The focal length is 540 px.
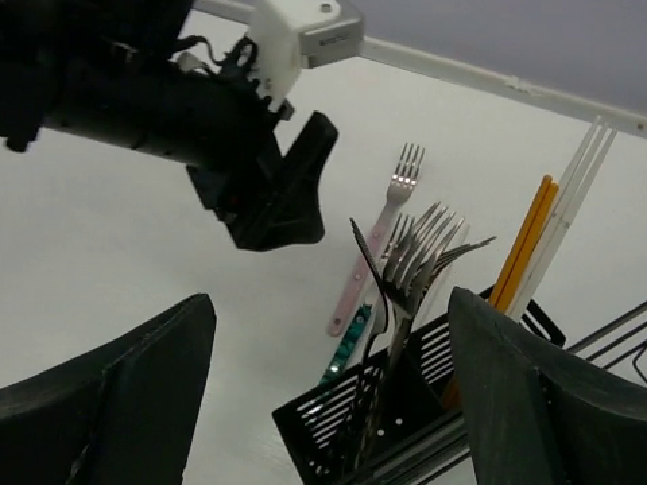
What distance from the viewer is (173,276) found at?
0.515 m

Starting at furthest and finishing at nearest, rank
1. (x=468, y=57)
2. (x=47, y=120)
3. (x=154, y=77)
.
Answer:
(x=468, y=57) → (x=154, y=77) → (x=47, y=120)

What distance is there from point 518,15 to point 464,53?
0.281ft

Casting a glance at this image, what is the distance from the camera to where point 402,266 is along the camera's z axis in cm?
25.1

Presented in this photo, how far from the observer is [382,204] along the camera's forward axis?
0.532m

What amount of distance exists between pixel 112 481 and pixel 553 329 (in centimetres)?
25.1

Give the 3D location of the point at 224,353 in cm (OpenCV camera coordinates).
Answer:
(-8.6, 9.6, 46.9)

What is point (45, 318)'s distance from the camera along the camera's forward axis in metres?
0.507

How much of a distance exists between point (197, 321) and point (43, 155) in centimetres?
57.7

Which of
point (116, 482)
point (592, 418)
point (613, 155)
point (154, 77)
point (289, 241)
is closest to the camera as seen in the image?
point (592, 418)

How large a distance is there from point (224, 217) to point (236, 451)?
19.7 centimetres

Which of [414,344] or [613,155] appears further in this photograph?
[613,155]

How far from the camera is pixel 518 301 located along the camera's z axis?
0.289m

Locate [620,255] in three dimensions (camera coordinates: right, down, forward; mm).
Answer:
(272, 12, 472)

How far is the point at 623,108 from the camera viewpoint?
57.5 cm

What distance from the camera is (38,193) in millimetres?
590

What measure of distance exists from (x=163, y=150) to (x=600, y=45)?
466 millimetres

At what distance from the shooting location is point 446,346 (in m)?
0.330

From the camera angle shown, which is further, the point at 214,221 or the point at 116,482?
the point at 214,221

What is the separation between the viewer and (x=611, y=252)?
1.559 ft

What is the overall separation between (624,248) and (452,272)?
0.529ft

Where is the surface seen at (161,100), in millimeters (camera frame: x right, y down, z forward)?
(-87, -76, 287)

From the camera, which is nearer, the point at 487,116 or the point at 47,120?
the point at 47,120
